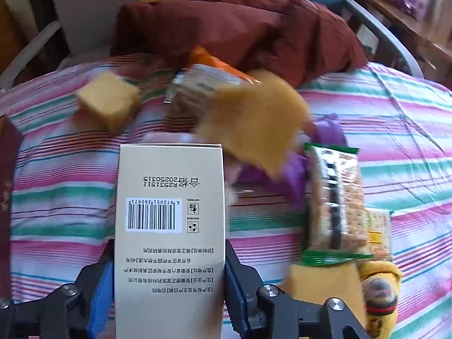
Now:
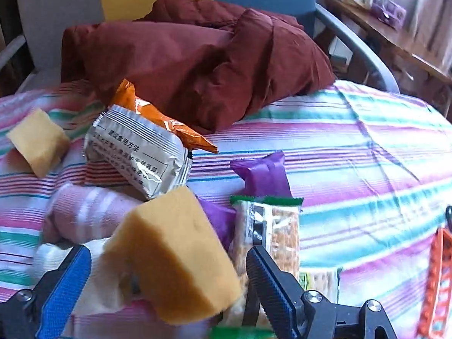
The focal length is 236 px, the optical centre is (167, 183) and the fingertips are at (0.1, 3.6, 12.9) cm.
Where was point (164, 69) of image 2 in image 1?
[231, 40]
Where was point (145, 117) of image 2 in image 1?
[231, 74]
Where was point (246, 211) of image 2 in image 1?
[318, 154]
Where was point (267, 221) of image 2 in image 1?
[336, 162]
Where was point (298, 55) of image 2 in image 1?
[340, 37]
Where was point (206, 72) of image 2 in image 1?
[264, 46]
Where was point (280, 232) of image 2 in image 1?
[347, 171]
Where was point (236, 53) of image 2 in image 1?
[290, 31]
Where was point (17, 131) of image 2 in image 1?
[89, 91]
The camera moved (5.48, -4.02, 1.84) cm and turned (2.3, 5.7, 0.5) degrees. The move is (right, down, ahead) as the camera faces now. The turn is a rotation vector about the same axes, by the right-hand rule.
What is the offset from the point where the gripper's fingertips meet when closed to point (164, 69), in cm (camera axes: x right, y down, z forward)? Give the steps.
Match in image 1: (231, 40)
Lens distortion: too large to triangulate
Depth ~ 23.2 cm
Right of the camera ~ -0.4 cm
Down from the camera ~ -12.3 cm
Offset = (right, down, depth) - fingertips = (-0.4, -12.3, 23.2) - (0.1, 3.6, 12.9) = (-0.5, -15.9, 10.3) cm
Between the fingers? no
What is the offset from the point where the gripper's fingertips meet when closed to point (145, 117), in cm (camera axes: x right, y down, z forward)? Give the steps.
Match in image 1: (231, 74)
Lens distortion: too large to triangulate
Depth ~ 18.5 cm
Right of the camera = (x - centre x) * depth / focal length = (145 - 167) * 18.5 / 236 = -1.7 cm
Down from the camera = (y - centre y) * depth / focal length = (117 - 183) * 18.5 / 236 = -5.2 cm
Offset = (right, down, depth) - fingertips = (-1.7, -5.2, 18.5) - (0.1, 3.6, 12.9) = (-1.8, -8.8, 5.6) cm
Between the fingers? no
